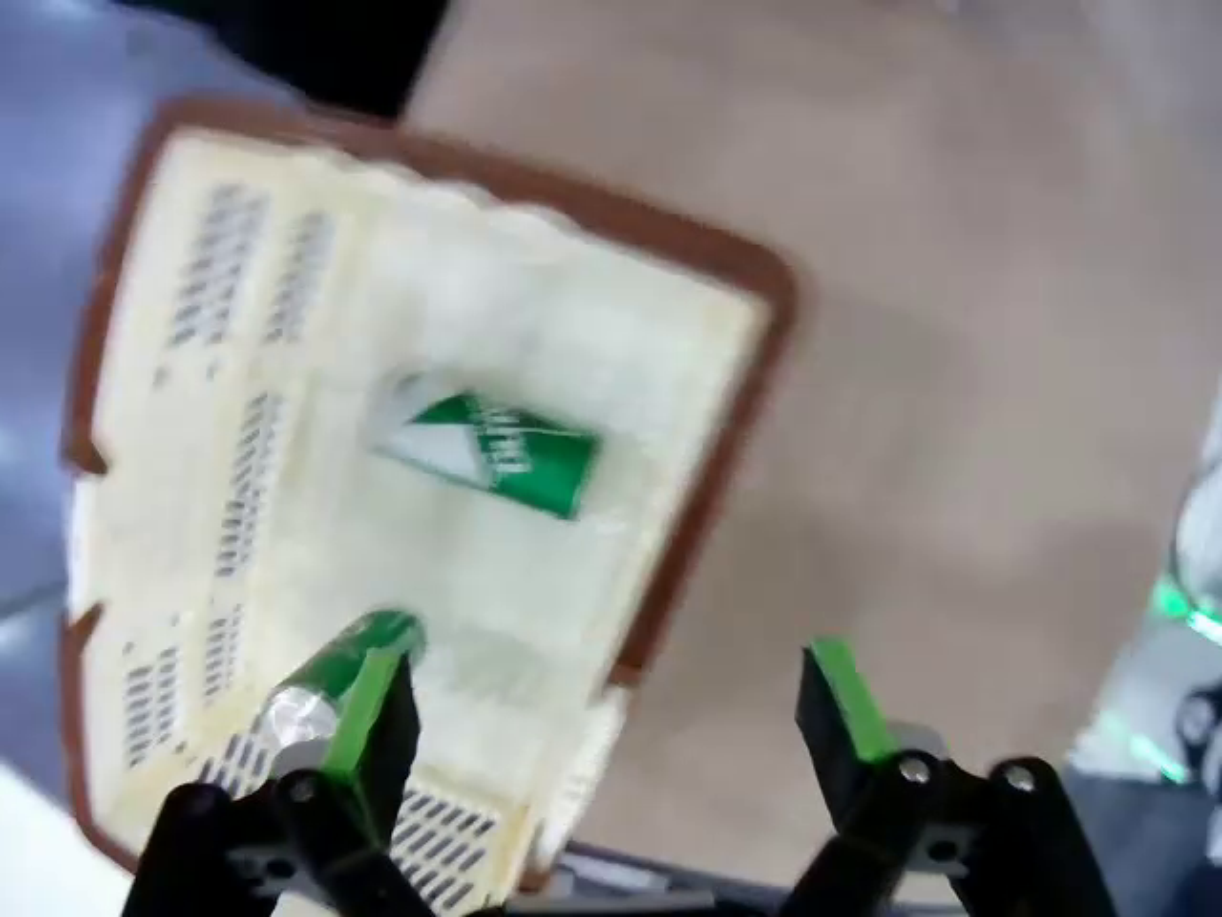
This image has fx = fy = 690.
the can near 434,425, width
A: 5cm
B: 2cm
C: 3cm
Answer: A
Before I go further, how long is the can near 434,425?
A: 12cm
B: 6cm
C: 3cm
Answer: A
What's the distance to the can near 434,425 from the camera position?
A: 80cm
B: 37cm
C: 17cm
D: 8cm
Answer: B
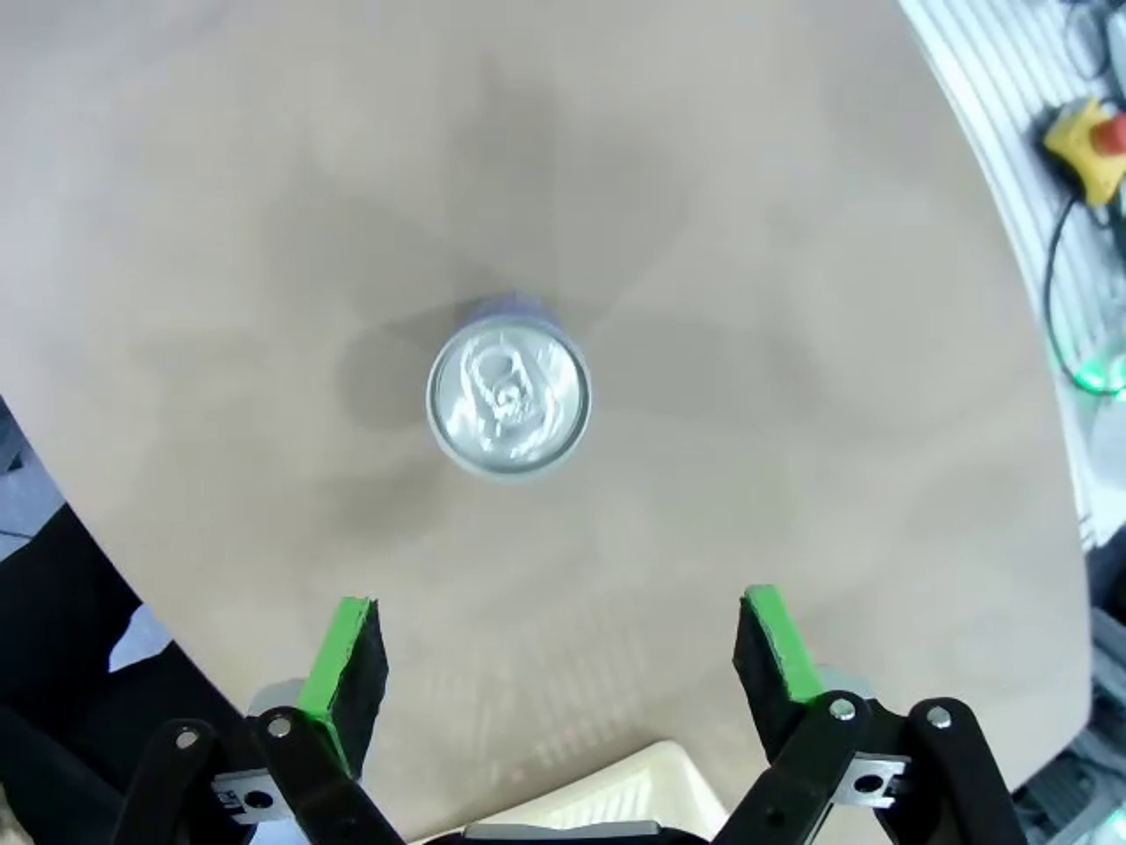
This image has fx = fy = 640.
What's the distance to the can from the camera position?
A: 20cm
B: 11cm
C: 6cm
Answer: A
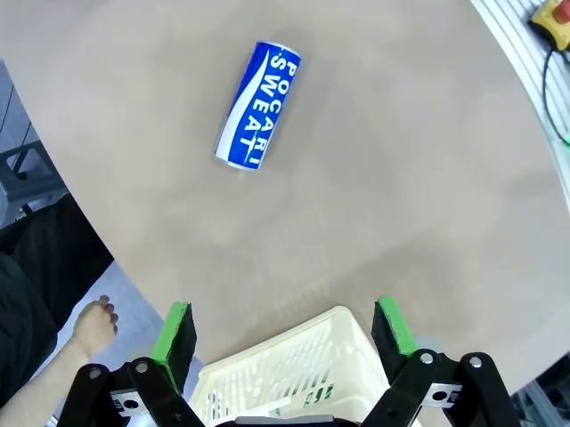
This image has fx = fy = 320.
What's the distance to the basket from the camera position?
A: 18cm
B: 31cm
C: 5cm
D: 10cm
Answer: B
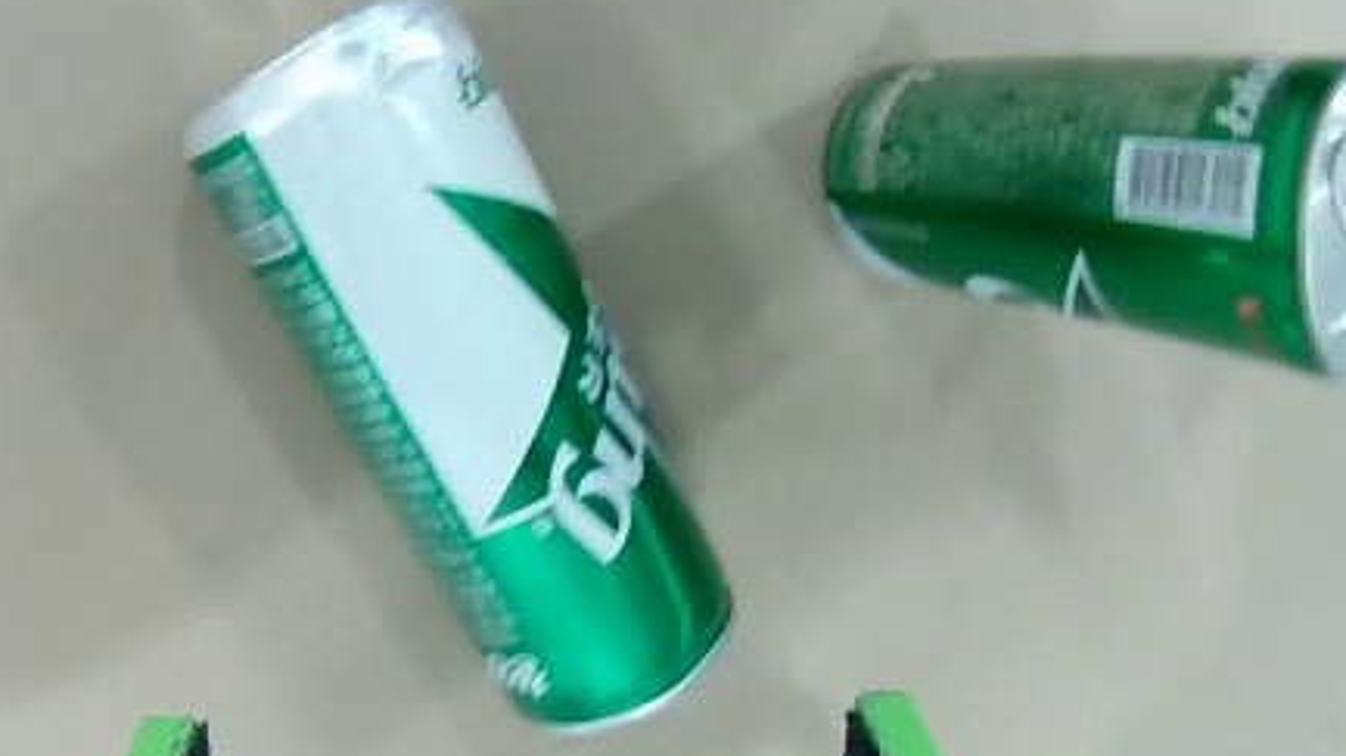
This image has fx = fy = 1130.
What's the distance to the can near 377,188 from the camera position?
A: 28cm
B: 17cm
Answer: B
